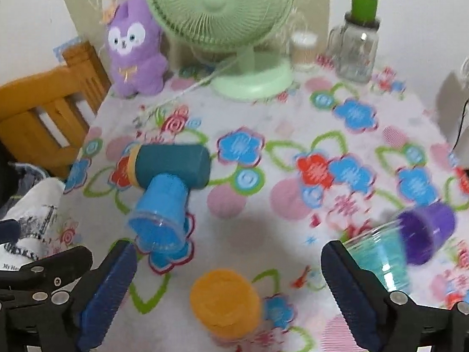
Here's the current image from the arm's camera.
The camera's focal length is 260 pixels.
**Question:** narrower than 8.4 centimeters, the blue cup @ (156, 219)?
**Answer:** yes

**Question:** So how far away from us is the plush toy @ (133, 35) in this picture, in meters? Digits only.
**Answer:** 0.453

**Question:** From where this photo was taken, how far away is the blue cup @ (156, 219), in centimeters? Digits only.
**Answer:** 26.9

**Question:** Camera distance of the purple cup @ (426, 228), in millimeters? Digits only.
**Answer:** 213

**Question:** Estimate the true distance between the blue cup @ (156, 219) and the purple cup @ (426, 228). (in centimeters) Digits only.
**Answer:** 29.2

